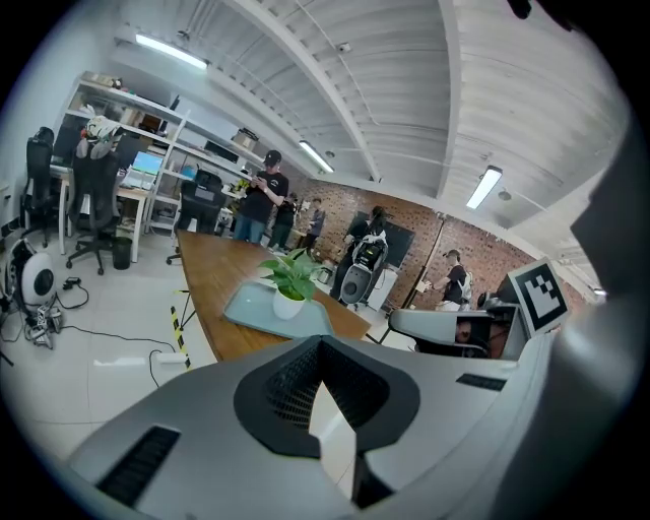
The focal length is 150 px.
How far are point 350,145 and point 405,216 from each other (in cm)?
198.4

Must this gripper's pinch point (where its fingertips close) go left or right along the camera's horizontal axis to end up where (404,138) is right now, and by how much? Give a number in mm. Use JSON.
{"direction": "right", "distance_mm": 1314}

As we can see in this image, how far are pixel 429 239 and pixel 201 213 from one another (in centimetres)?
387.4

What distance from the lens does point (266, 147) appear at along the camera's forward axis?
11.629ft

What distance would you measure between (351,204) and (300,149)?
199.6 centimetres

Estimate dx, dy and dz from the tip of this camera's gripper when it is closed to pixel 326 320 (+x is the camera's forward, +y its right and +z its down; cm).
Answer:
(42.4, 0.9, 17.6)

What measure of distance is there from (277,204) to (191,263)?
4.569ft

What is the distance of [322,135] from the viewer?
2.80 metres

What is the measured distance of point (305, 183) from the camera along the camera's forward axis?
192.84 inches

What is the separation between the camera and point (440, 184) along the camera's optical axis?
2.27 meters

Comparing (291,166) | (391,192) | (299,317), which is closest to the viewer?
(299,317)

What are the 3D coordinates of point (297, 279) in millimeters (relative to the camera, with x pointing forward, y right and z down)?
(427, -70, 63)

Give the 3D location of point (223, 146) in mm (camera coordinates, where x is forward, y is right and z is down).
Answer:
(2302, -1901, -2156)

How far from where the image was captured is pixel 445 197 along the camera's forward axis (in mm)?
2707

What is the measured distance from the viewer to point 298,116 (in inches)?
91.95

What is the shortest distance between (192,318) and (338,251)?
3.34 m

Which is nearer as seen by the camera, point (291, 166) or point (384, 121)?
point (384, 121)

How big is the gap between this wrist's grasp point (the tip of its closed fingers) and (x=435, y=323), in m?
0.10

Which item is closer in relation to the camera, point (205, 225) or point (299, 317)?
point (299, 317)

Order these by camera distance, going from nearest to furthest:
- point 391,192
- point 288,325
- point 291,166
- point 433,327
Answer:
point 433,327 < point 288,325 < point 391,192 < point 291,166

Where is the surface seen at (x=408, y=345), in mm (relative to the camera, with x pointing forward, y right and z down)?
(2029, 1366, 1393)

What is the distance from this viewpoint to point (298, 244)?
14.315 feet

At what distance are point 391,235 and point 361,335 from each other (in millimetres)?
2424

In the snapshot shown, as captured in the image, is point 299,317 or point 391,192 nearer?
point 299,317

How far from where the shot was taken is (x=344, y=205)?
4.04 meters

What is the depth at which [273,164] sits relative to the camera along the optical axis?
5.065ft

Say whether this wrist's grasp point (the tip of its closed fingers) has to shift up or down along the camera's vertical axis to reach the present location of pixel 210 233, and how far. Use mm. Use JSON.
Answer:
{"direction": "up", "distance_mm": 326}
